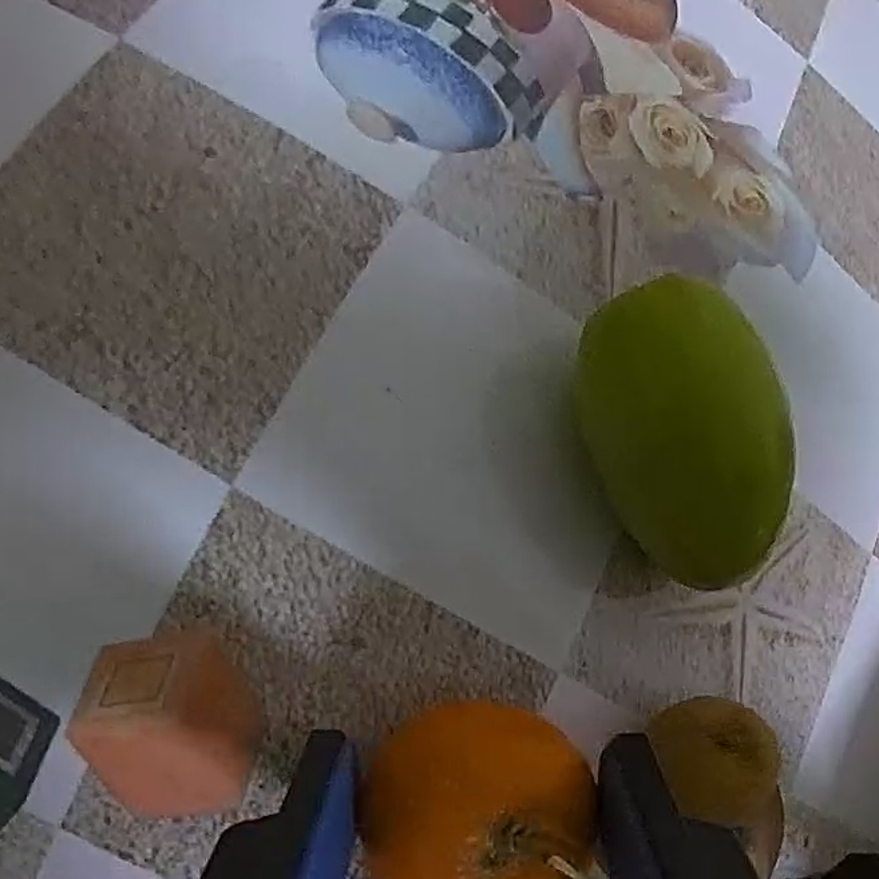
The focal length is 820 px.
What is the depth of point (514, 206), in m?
0.152
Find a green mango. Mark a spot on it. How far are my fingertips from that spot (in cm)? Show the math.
Where the fingertips would meet: at (467, 750), depth: about 13.1 cm
Green mango: at (681, 407), depth: about 12.7 cm
Ahead = object depth - fingertip depth = 12.7 - 13.1 = -0.4 cm
Right of the fingertips: about 3.4 cm
Down from the fingertips: about -5.5 cm
Distance = sqrt(ahead^2 + right^2 + down^2) = sqrt((-0.4)^2 + 3.4^2 + (-5.5)^2) = 6.5 cm
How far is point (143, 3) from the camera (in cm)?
12.6
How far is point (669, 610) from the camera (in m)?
0.158
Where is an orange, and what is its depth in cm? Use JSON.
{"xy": [472, 794], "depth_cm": 10.8}
